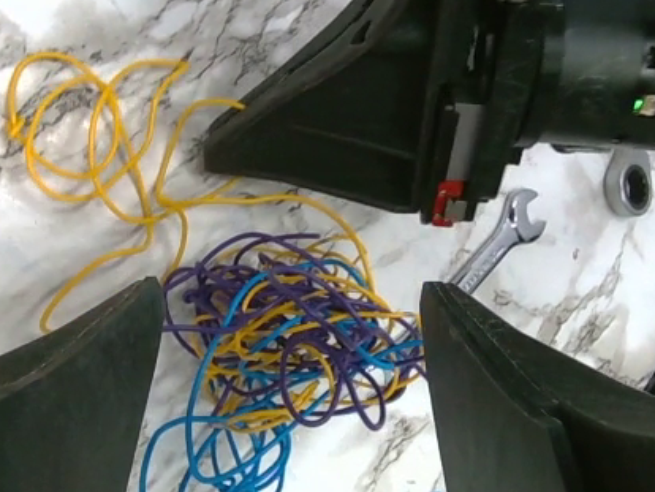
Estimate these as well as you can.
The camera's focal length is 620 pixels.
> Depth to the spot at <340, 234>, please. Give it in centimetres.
Roughly 27.4 cm from the viewpoint.
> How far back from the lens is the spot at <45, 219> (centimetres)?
Estimated at 20.8 cm.
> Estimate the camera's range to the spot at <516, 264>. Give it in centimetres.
The camera is 33.6 cm from the spot at <516, 264>.
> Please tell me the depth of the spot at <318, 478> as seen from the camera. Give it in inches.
Depth: 10.3 in.
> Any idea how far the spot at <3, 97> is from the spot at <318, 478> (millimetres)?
My estimate is 190 mm.
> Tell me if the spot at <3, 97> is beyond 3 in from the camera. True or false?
True
